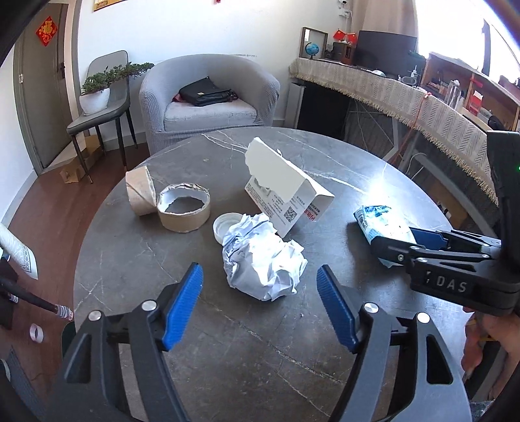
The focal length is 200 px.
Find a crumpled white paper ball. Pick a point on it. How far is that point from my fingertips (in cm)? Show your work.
Where the fingertips would meet: at (258, 267), depth ≈ 13.1 cm
Crumpled white paper ball: at (260, 256), depth ≈ 11.8 cm
Ahead = object depth - fingertip depth = 11.8 - 13.1 = -1.3 cm
Right of the fingertips ≈ 0.1 cm
Down from the fingertips ≈ -1.0 cm
Straight-line distance = sqrt(ahead^2 + right^2 + down^2) = sqrt((-1.3)^2 + 0.1^2 + (-1.0)^2) = 1.6 cm
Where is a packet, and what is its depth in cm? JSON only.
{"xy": [377, 221], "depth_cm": 17.0}
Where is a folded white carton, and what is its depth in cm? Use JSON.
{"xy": [286, 185], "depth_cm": 13.8}
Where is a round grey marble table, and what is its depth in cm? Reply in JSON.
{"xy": [208, 351], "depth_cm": 10.0}
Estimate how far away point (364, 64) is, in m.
1.062
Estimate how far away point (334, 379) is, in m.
0.089
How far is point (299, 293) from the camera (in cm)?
13.5
